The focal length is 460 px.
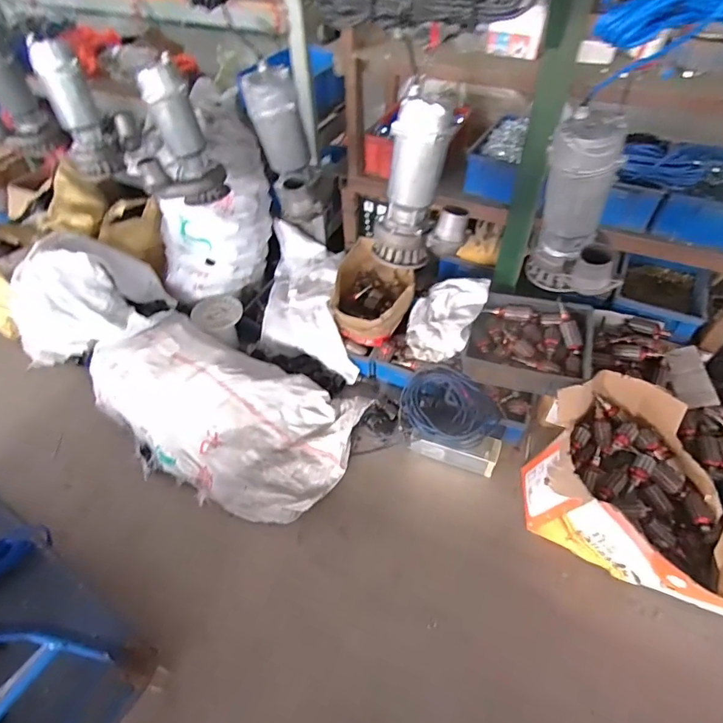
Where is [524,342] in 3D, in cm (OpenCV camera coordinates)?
(55.5, -6.3, 155.5)

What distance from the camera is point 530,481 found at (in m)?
1.505

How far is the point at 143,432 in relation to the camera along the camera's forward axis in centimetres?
161.7

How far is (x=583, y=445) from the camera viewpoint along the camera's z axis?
1405 millimetres

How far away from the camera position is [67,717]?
3.254 feet

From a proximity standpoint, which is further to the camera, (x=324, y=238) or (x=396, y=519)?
(x=324, y=238)

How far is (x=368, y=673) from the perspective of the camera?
1.223 metres

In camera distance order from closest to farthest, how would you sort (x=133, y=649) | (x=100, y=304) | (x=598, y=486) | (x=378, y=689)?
(x=133, y=649) < (x=378, y=689) < (x=598, y=486) < (x=100, y=304)

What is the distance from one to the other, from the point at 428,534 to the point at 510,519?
0.300m

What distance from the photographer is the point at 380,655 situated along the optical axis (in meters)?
1.248

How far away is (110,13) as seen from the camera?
2162mm

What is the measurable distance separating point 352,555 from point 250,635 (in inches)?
14.94

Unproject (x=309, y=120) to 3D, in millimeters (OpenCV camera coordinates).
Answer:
(-187, -863, 1644)

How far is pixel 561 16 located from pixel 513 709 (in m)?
1.737

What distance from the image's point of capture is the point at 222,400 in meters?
1.550

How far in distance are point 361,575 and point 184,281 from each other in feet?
4.332

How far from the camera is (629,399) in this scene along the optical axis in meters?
1.460

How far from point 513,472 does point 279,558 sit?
2.786ft

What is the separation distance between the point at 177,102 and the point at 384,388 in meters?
1.190

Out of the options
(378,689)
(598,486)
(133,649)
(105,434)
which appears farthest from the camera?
(105,434)

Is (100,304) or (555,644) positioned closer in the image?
(555,644)

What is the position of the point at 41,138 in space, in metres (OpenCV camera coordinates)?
(-1.296, -0.899, 1.844)

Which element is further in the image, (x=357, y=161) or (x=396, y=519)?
(x=357, y=161)
